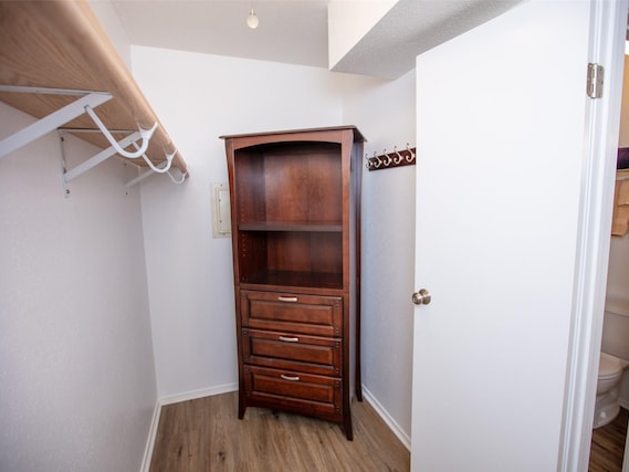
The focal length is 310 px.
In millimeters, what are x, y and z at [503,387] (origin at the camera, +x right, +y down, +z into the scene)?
(643, 514, 1036)

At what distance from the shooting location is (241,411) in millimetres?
1967

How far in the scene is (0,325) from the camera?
652mm

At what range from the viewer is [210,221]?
7.01ft

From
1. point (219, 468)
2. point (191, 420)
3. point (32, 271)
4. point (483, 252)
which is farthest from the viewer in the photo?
point (191, 420)

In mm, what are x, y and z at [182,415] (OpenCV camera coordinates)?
(-868, 1184, 2054)

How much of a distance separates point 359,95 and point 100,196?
1636mm

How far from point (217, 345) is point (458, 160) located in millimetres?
1970

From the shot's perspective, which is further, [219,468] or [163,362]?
[163,362]

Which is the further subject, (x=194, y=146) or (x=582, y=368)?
(x=194, y=146)

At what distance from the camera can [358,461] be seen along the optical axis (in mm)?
1645

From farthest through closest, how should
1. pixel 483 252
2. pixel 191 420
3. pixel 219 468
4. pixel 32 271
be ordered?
pixel 191 420 → pixel 219 468 → pixel 483 252 → pixel 32 271

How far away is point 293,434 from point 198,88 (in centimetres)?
225

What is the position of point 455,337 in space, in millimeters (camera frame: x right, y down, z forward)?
(552, 396, 1191)

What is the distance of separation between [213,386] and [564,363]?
7.02ft

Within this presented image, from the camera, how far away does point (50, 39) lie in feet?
1.45

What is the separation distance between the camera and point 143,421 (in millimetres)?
1670

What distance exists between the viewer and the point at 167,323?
213cm

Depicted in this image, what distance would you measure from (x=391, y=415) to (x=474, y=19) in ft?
6.71

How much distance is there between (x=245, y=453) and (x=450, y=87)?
2.04m

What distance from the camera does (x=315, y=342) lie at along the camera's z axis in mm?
1758

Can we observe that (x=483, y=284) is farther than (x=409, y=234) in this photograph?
No

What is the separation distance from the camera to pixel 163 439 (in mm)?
1839
